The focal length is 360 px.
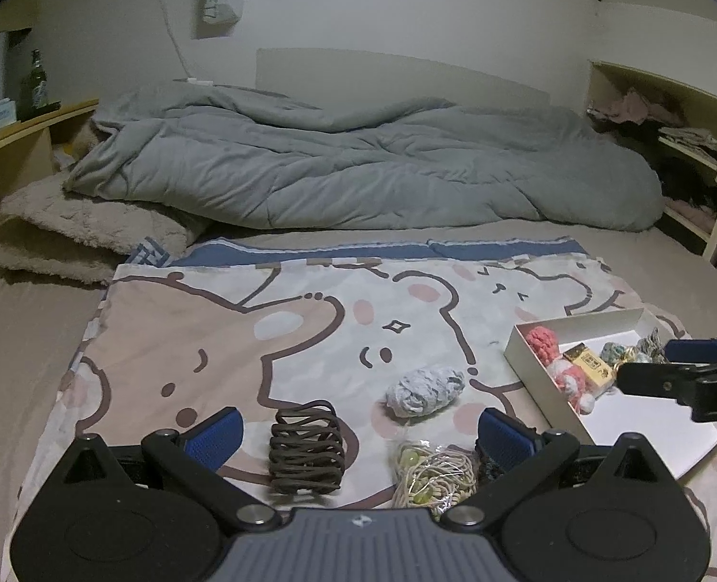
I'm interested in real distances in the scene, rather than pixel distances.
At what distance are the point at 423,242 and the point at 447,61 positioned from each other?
856mm

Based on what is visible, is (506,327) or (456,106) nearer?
(506,327)

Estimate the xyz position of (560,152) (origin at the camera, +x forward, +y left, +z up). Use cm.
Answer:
(103.3, -69.5, 50.3)

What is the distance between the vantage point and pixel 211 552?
0.141ft

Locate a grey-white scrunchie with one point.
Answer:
(426,390)

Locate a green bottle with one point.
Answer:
(37, 84)

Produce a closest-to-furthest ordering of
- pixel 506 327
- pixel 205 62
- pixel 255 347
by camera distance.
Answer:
1. pixel 255 347
2. pixel 506 327
3. pixel 205 62

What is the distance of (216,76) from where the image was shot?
3.099ft

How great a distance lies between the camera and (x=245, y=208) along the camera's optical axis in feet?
2.119

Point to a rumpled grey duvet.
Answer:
[362,161]

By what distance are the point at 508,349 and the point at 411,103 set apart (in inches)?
35.28

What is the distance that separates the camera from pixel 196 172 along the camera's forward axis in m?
0.577

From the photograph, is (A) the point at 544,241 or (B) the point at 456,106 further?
(B) the point at 456,106

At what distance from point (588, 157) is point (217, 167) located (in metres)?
1.170

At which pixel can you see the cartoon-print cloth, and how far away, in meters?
[209,342], 0.416 meters

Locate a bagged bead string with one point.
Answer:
[431, 473]

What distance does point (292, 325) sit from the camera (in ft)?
1.481

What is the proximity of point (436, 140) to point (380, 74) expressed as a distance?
360 millimetres

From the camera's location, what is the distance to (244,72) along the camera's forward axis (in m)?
0.962

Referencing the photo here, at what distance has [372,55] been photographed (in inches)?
40.03

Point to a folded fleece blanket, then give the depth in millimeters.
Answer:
(84, 227), 477 millimeters

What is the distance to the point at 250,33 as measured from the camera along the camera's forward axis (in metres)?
0.889

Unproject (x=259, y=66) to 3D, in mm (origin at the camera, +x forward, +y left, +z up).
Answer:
(963, 318, 740)
